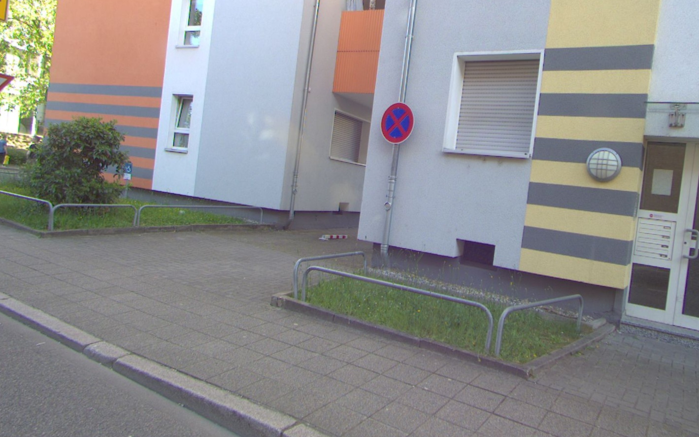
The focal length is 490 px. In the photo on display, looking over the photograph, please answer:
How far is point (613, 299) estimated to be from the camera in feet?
18.4

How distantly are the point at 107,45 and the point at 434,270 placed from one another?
1337 cm

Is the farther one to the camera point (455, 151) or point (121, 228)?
point (121, 228)

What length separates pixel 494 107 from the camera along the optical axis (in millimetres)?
6635

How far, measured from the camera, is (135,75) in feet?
48.7

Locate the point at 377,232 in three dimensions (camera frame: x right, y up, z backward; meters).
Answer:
(0.44, -0.20, -7.47)

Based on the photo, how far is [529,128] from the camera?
6.37 meters

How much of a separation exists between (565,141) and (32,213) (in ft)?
30.7

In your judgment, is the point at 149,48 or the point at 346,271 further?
the point at 149,48

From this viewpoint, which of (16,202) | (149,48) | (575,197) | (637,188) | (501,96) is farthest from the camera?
(149,48)

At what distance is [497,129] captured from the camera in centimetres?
663

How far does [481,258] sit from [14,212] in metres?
8.58

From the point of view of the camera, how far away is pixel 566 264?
5.80m

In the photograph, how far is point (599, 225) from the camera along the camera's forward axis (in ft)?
18.3

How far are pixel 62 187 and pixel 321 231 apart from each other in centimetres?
597

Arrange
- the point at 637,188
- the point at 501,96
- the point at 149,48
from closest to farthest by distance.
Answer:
the point at 637,188 < the point at 501,96 < the point at 149,48

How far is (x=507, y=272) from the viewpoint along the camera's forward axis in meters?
6.39

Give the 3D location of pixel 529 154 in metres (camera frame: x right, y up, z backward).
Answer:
(2.46, 0.84, -6.39)

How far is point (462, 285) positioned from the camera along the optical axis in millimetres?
6792

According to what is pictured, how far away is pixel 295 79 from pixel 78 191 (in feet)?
16.9

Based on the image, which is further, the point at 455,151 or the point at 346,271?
the point at 346,271

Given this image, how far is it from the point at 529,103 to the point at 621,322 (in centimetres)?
294

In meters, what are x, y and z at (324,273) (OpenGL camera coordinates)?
(-0.36, -0.81, -7.59)
